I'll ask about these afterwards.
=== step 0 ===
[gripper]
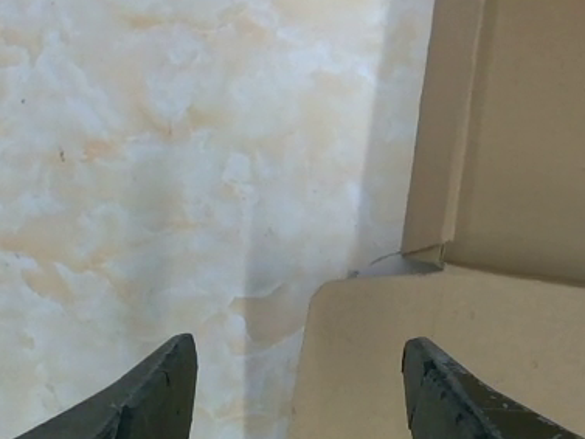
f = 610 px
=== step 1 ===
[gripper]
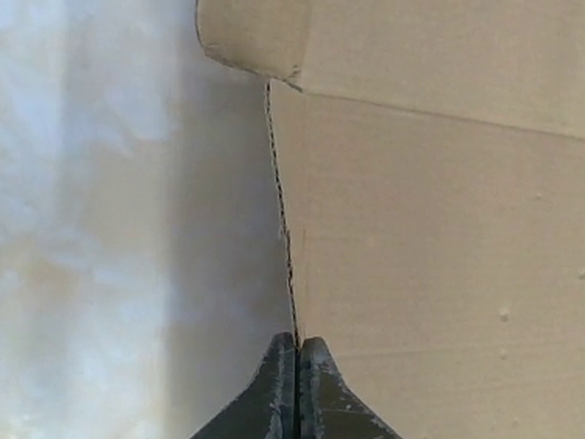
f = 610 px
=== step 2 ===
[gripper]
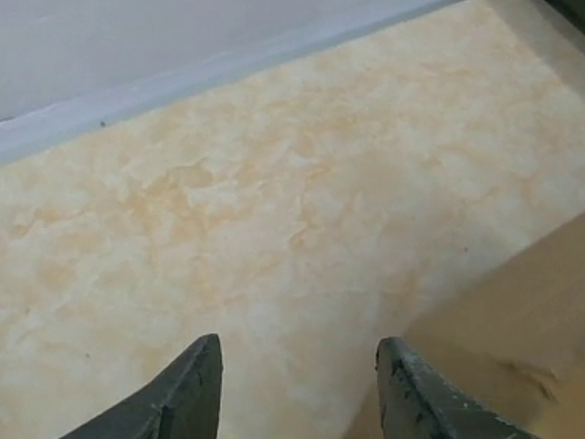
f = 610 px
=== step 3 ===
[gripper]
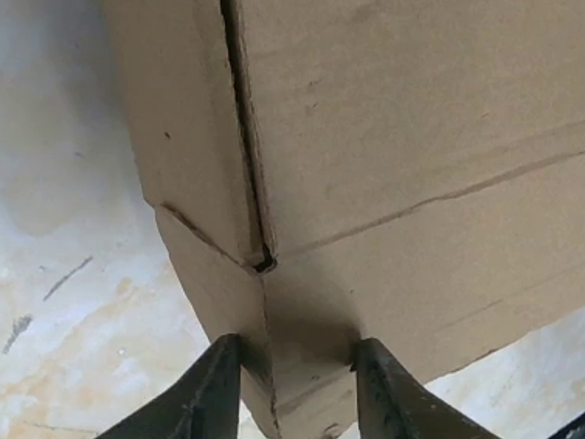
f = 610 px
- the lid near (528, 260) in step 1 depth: 24.6 cm
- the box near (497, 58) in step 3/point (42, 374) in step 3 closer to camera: The box near (497, 58) in step 3
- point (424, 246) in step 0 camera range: 28.9 cm
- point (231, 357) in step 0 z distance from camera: 30.8 cm
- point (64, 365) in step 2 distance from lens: 42.8 cm
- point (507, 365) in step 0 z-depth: 27.1 cm
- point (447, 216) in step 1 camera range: 22.2 cm
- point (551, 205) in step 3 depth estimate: 17.2 cm
